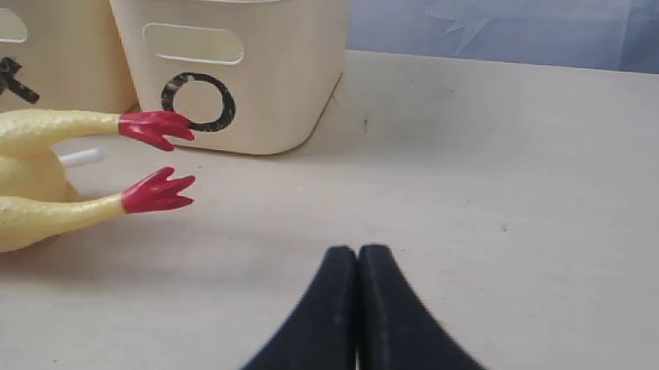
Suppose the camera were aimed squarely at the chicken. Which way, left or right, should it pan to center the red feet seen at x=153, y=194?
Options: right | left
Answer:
right
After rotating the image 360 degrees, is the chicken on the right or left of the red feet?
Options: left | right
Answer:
left
